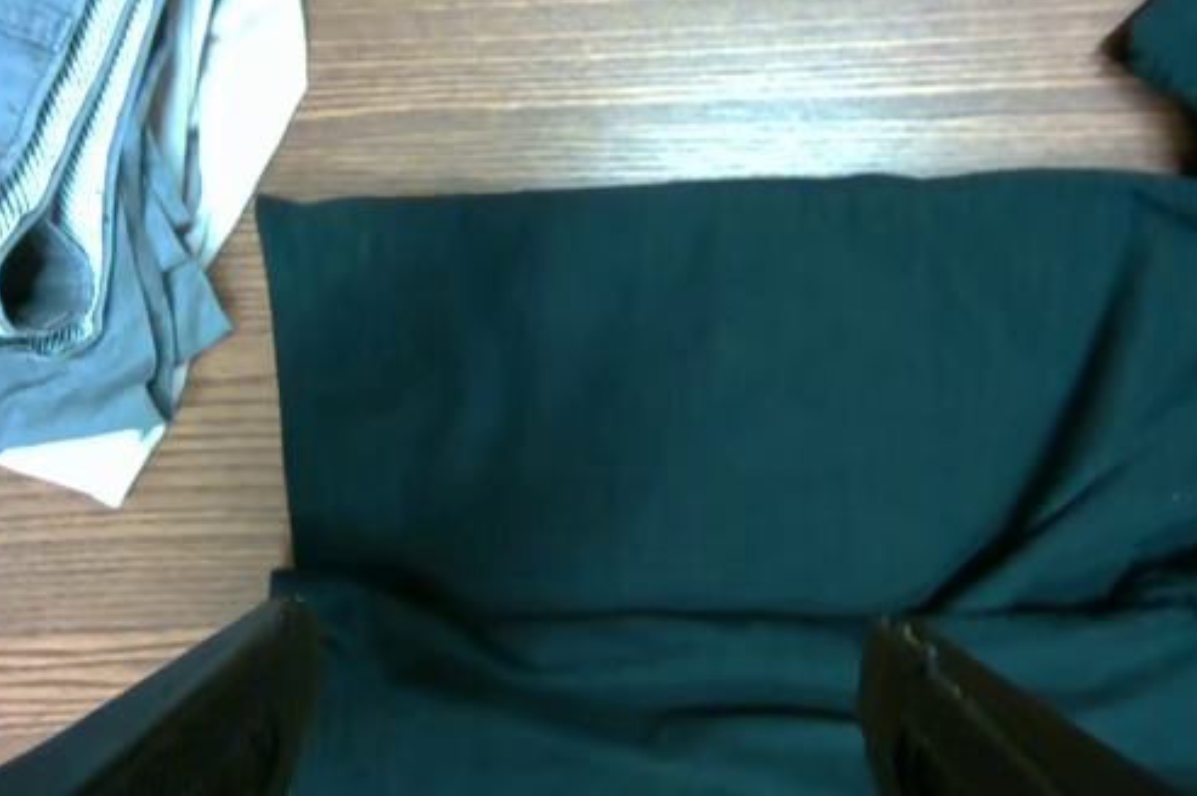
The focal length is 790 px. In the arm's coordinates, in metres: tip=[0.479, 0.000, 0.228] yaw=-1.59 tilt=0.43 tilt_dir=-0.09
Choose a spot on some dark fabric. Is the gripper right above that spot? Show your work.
Dark fabric: pixel (712, 418)
Spot straight below the gripper: (573, 429)
Gap right in the image ≈ 0.058 m
Gap up in the image ≈ 0.005 m
Image right, in the arm's axes = (cos(yaw), sin(yaw)) = (cos(-1.59), sin(-1.59)) = (-0.019, -1.000)
Image up, in the arm's axes = (-sin(yaw), cos(yaw)) = (1.000, -0.019)
Move = gap right × image right + gap up × image up = 0.058 × (-0.019, -1.000) + 0.005 × (1.000, -0.019) = (0.004, -0.058) m
New position = tip + move = (0.479, 0.000) + (0.004, -0.058) = (0.483, -0.058) m
Distance to move = √(0.004² + (-0.058)²) = 0.058 m
Lined up (within 0.02 m)? 0.058 ≥ 0.02, so no
